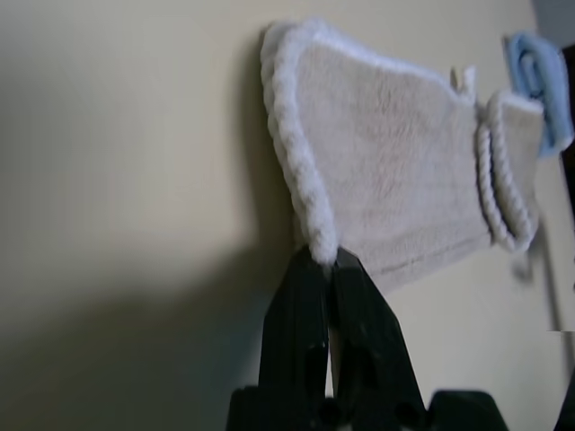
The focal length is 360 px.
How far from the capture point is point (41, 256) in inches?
3.41

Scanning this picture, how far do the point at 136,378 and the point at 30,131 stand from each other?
71 mm

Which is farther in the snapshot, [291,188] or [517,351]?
[517,351]

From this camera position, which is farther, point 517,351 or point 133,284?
point 517,351

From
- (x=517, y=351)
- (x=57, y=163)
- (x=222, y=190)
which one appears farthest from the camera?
(x=517, y=351)

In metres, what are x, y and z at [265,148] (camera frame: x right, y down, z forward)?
(-0.009, -0.029, 0.143)

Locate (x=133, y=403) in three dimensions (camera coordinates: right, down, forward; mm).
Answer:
(-43, 51, 98)

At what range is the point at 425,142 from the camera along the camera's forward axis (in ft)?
0.652

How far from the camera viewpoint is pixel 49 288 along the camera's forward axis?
8.7 centimetres

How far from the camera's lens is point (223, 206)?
4.95 inches

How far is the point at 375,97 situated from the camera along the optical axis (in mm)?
167

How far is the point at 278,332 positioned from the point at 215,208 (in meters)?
0.057

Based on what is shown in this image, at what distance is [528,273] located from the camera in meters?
0.422

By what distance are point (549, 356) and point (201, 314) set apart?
1.647 ft

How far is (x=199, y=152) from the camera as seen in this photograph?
0.398 ft

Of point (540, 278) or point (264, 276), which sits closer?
point (264, 276)

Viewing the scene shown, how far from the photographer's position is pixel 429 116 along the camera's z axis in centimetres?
20.3

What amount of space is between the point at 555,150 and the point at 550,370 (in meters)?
0.286

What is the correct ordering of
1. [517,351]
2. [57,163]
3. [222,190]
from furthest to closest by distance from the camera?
1. [517,351]
2. [222,190]
3. [57,163]

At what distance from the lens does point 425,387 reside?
21.3 centimetres

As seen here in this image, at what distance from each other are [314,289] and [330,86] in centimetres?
9.1

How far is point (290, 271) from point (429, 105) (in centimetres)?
15.3

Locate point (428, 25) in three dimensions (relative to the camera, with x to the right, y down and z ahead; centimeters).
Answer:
(11.4, -16.0, 28.8)
